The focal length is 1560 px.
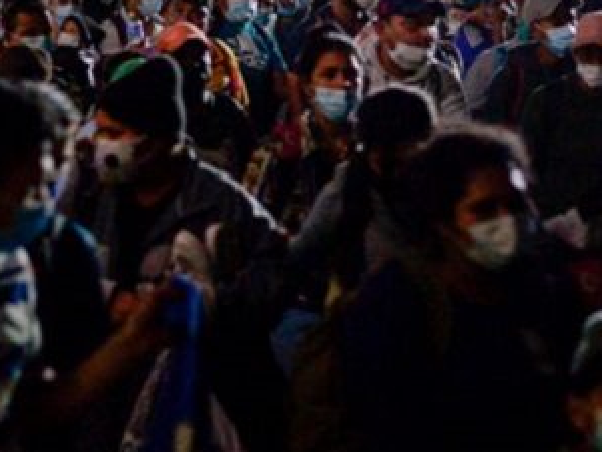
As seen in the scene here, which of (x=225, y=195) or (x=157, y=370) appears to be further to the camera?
(x=225, y=195)

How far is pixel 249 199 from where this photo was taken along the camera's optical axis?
4620 mm

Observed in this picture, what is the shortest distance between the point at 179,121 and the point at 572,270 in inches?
48.1

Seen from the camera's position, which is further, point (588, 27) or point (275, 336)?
point (588, 27)

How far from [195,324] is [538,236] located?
941mm

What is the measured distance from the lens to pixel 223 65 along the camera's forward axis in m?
7.85

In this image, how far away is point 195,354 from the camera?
11.3 ft

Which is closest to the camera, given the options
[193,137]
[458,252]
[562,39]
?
[458,252]

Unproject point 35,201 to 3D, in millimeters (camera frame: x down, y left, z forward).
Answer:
(-49, 529, 3147)

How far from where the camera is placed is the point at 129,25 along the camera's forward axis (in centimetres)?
992

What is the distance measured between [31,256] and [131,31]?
21.1 ft

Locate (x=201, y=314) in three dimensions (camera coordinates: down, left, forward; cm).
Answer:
(20, 22, 352)

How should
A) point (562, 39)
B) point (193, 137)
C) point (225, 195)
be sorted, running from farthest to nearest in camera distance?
point (562, 39) → point (193, 137) → point (225, 195)

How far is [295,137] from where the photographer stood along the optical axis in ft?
21.5

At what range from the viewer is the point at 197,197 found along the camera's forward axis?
454cm

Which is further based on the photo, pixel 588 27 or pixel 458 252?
pixel 588 27

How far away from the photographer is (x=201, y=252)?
14.3 ft

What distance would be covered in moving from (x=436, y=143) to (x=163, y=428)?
0.92 m

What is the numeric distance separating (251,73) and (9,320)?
557 cm

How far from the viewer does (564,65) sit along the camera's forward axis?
792cm

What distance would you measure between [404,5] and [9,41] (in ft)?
7.55

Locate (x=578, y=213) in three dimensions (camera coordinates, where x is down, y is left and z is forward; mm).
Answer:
(-45, -1053, 5848)

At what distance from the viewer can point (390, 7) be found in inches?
276
